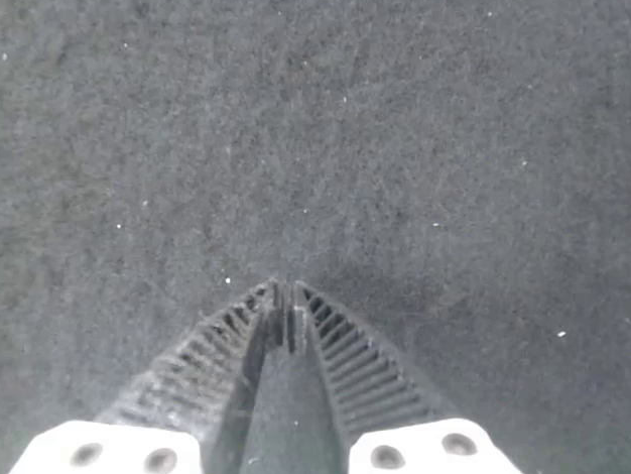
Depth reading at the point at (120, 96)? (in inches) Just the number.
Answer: 5.6
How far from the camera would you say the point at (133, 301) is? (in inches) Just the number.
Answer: 5.4
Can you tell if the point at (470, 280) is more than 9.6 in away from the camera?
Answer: No
